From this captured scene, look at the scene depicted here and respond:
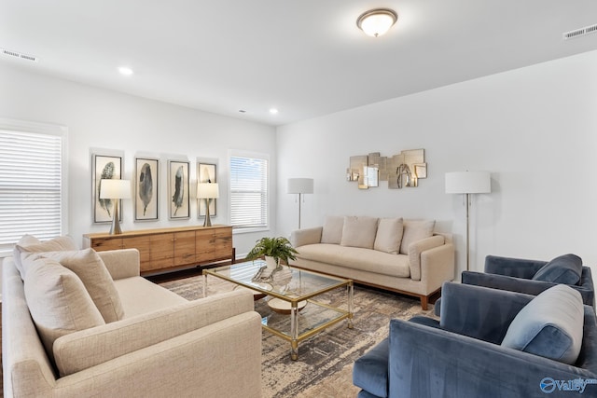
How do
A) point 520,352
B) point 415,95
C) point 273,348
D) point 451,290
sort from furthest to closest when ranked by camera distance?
point 415,95, point 273,348, point 451,290, point 520,352

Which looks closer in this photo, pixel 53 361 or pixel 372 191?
pixel 53 361

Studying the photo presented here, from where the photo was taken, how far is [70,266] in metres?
1.42

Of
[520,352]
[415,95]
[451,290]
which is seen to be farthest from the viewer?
[415,95]

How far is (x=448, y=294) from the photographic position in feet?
5.72

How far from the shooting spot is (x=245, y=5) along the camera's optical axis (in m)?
2.31

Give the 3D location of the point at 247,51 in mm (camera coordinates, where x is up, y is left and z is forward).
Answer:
(1528, 527, 3049)

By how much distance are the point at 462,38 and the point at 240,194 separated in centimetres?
425

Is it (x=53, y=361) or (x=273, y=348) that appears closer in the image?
(x=53, y=361)

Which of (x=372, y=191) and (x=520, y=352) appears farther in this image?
(x=372, y=191)

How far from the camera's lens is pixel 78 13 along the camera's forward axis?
7.93ft

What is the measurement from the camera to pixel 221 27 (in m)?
2.62

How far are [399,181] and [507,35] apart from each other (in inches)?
85.7

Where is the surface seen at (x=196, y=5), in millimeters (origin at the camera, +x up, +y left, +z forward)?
(1524, 802, 2309)

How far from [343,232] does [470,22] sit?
9.86 feet

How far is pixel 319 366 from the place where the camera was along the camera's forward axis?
211 cm

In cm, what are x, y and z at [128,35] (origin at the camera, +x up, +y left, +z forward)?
(152, 158, 273)

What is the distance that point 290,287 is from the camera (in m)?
2.71

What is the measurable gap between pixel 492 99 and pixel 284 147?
12.1 feet

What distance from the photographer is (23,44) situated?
2.91 metres

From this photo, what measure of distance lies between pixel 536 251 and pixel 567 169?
0.96 metres

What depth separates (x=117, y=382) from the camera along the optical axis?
39.7 inches

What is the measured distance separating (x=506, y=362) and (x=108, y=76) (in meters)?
4.60
